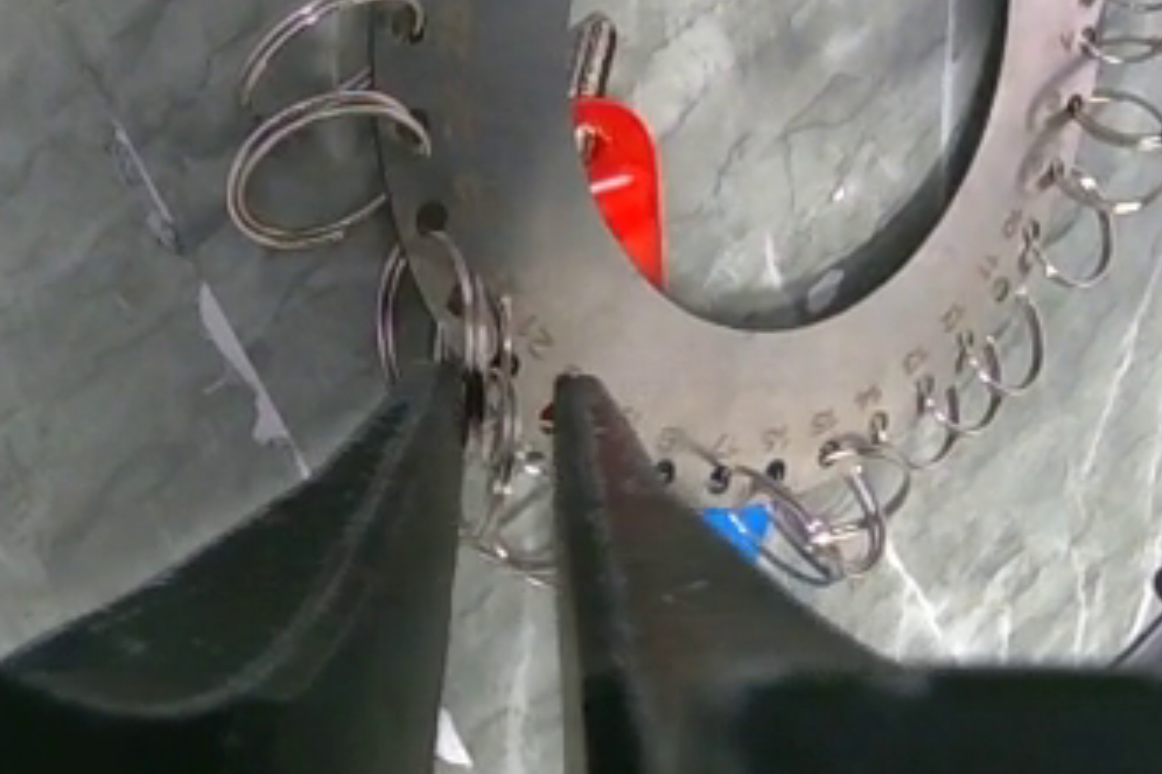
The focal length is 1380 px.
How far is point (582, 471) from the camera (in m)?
0.111
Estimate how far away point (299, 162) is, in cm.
16.0
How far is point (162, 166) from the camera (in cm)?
15.1
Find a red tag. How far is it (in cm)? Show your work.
Position in the image: (621, 155)
Endpoints: (605, 100), (653, 283)
Size in the image = √((653 − 605)² + (283 − 100)²) = 189 px
Real size ≈ 2.7 cm
Distance from the camera = focal length × real size / size in the image = 1380 × 2.7 / 189 = 19.7 cm
